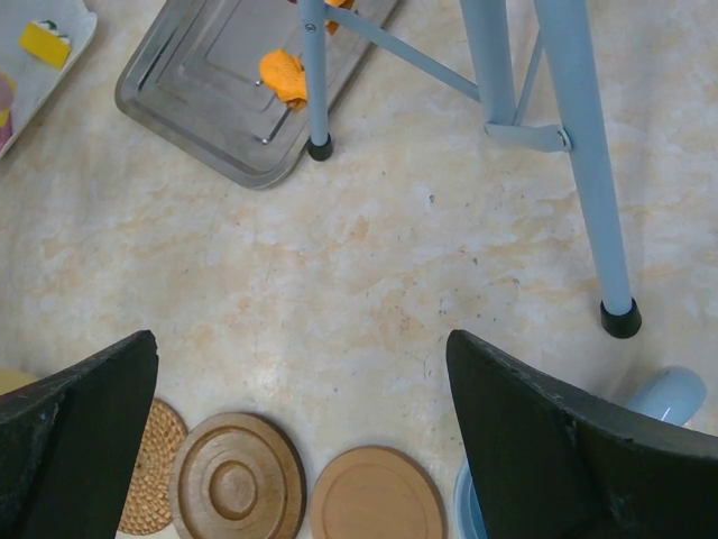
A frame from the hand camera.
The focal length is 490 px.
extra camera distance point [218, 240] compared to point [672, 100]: 4 inches
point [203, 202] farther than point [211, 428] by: 3 inches
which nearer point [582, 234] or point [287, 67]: point [582, 234]
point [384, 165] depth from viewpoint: 15 inches
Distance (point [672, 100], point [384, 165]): 7 inches
